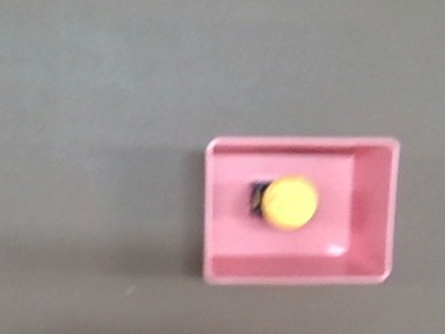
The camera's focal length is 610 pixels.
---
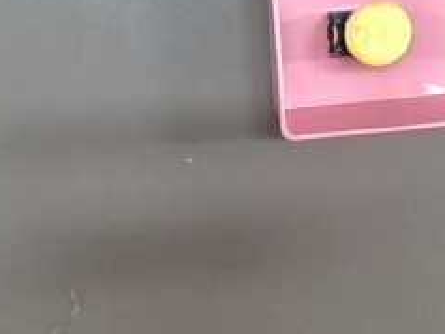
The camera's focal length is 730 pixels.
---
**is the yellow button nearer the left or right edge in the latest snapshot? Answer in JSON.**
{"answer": "right"}

